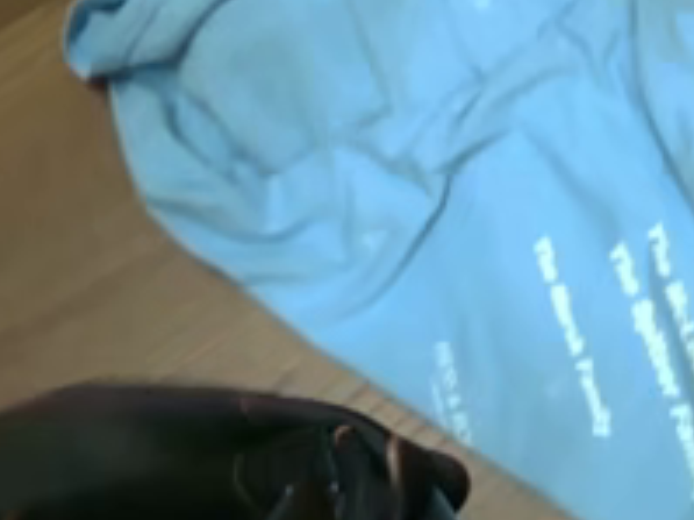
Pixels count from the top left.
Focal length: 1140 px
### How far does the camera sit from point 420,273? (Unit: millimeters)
526 mm

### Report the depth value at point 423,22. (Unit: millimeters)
508 mm

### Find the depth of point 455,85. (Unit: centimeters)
50.7 cm

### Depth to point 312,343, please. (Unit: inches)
21.4 in

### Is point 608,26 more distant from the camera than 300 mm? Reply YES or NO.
YES

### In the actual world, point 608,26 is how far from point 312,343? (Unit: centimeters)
20.1 cm

